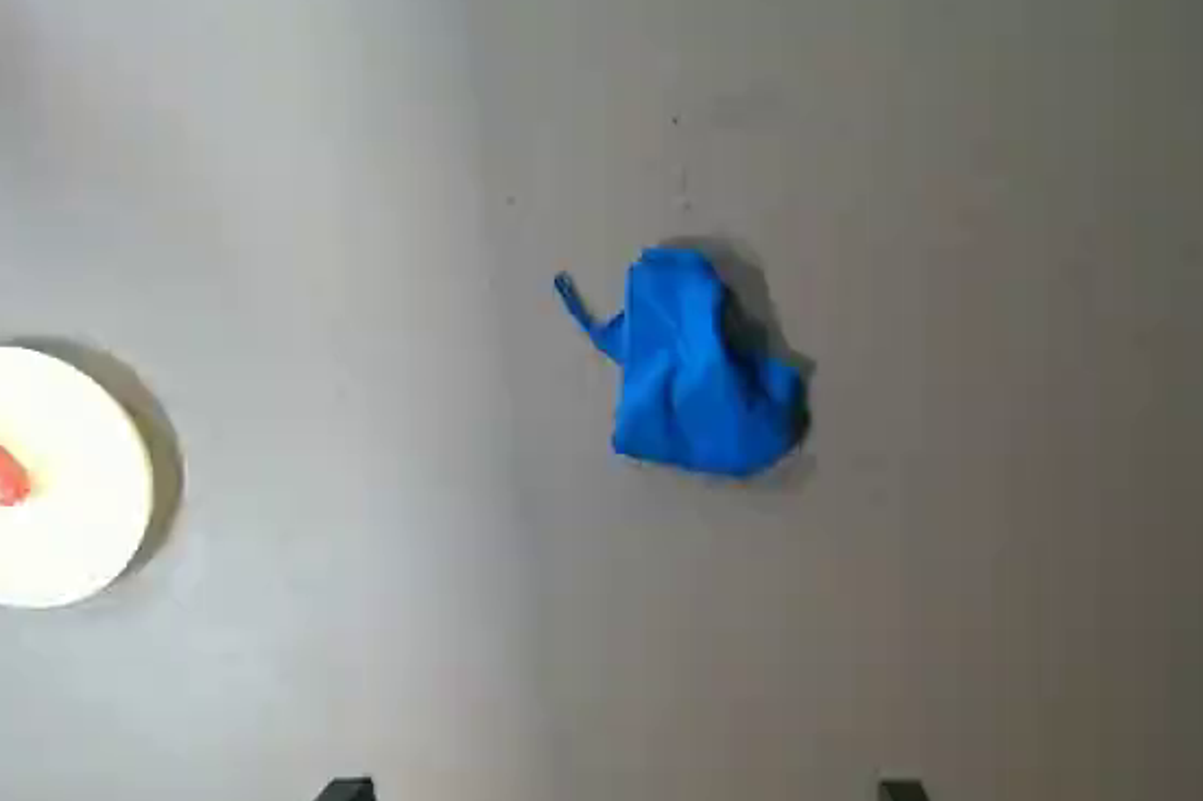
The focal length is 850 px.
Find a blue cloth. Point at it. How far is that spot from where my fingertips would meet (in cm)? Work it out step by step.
Where the fingertips would meet: at (633, 788), depth: about 15.6 cm
Blue cloth: at (708, 407), depth: about 55.0 cm
Forward = object depth - fingertip depth = 55.0 - 15.6 = 39.4 cm
Right of the fingertips: about 2.7 cm
Down from the fingertips: about -11.0 cm
Total distance = sqrt(forward^2 + right^2 + down^2) = sqrt(39.4^2 + 2.7^2 + (-11.0)^2) = 41.0 cm
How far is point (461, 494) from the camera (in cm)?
60.0
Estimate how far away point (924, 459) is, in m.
0.590
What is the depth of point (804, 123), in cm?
55.4
